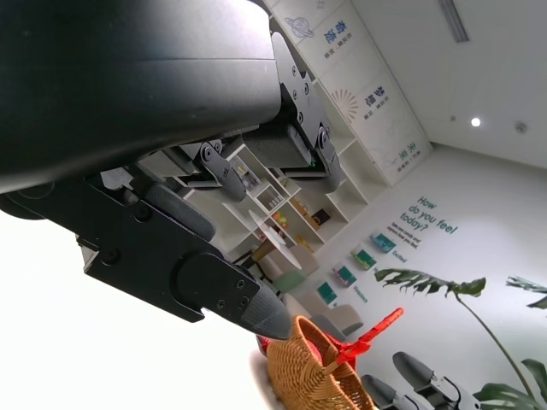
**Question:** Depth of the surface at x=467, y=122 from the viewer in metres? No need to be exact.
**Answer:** 3.3 metres

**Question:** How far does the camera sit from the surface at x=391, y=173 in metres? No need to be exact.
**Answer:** 4.1 metres

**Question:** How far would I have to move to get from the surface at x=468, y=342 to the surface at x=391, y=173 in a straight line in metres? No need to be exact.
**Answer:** 2.1 metres

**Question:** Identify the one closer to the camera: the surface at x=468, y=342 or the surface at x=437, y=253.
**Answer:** the surface at x=468, y=342

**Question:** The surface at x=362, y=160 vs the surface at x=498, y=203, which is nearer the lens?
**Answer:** the surface at x=498, y=203

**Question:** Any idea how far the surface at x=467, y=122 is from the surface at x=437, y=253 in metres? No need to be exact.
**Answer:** 1.3 metres

